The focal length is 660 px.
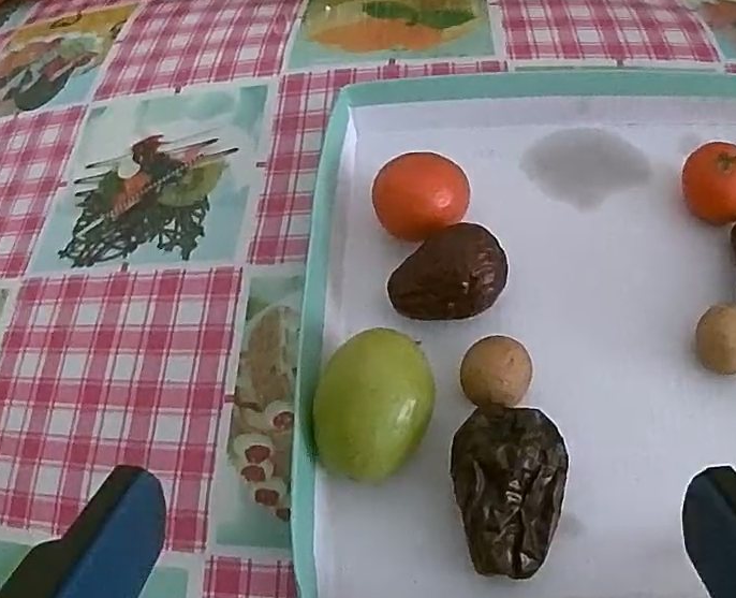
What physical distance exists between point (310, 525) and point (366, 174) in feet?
0.538

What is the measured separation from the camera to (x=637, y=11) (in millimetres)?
344

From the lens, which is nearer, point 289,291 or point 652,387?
point 652,387

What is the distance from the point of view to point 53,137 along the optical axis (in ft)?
1.168

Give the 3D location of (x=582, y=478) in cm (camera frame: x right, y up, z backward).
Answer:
(7.3, -6.2, -21.4)

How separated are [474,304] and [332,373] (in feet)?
0.195

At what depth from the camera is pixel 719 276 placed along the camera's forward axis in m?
0.246

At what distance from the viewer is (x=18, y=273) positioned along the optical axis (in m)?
0.304

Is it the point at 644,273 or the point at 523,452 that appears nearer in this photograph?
the point at 523,452

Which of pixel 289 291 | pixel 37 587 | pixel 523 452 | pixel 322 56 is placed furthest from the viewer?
pixel 322 56

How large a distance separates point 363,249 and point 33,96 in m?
0.269

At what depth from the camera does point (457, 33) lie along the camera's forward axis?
34.7 cm

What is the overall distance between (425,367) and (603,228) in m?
0.111

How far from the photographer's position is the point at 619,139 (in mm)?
293

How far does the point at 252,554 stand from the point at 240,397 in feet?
0.204

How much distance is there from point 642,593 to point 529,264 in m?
0.136

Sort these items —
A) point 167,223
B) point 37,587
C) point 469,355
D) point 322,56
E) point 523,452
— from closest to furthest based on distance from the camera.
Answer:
1. point 37,587
2. point 523,452
3. point 469,355
4. point 167,223
5. point 322,56

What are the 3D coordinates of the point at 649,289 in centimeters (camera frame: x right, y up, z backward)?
(11.3, 0.4, -24.8)

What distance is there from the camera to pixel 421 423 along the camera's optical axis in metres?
0.208

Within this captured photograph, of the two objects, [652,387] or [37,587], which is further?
[652,387]

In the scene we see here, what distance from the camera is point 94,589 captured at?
8.2cm

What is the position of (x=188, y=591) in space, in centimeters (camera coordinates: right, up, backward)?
(-6.5, -10.3, -21.2)

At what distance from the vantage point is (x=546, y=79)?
0.941ft
